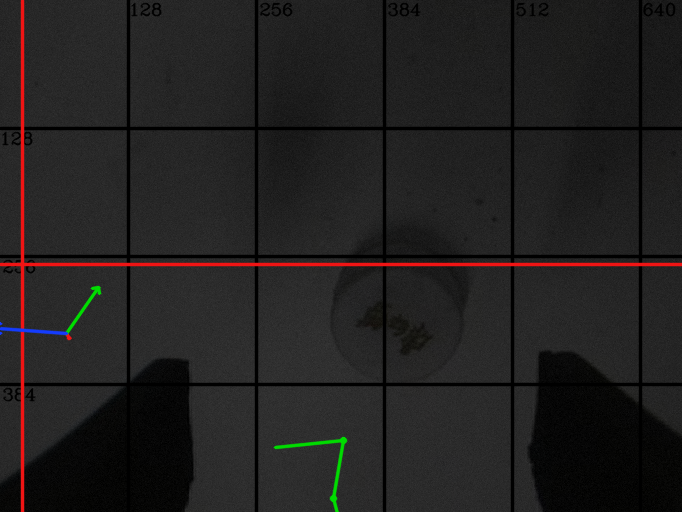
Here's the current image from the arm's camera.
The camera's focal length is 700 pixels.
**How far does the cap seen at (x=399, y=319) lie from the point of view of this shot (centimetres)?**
The distance from the camera to the cap seen at (x=399, y=319) is 14.7cm.

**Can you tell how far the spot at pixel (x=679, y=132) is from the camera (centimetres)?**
The camera sees the spot at pixel (x=679, y=132) at a depth of 14.0cm.

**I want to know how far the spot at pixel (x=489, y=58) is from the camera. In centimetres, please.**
The image puts the spot at pixel (x=489, y=58) at a depth of 14.1cm.

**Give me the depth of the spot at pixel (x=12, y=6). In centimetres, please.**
The spot at pixel (x=12, y=6) is at a depth of 15.3cm.

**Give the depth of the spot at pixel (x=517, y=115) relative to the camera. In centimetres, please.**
In camera coordinates, the spot at pixel (x=517, y=115) has a depth of 14.4cm.

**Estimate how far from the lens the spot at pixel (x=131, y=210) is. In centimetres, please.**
In this image, the depth of the spot at pixel (x=131, y=210) is roughly 16.8cm.

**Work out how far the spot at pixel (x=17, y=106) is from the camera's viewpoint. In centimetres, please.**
In camera coordinates, the spot at pixel (x=17, y=106) has a depth of 16.3cm.

